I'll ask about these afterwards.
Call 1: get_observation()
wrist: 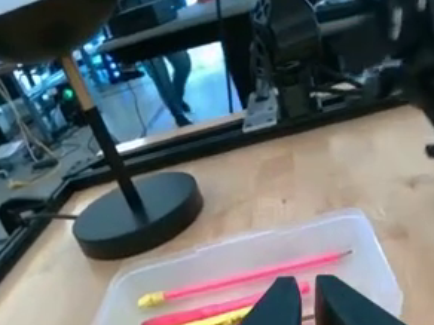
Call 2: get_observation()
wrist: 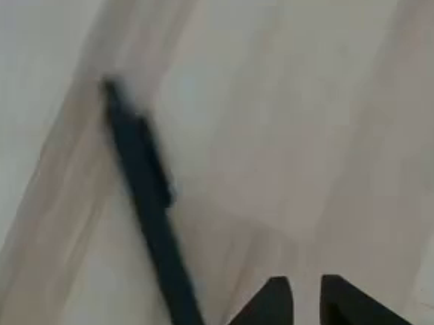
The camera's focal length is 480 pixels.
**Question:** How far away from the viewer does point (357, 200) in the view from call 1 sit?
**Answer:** 466 mm

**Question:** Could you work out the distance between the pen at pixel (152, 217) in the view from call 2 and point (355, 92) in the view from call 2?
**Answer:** 80 mm

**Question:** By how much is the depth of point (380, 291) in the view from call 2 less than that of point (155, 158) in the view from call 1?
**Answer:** 576 mm

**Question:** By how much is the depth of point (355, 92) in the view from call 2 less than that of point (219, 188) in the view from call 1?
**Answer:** 441 mm

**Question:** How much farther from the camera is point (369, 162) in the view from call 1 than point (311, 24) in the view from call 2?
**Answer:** 371 mm

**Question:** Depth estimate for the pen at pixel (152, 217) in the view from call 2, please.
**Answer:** 144 mm

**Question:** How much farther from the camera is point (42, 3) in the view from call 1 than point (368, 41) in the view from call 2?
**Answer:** 264 mm

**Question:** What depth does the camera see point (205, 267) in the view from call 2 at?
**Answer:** 149 mm

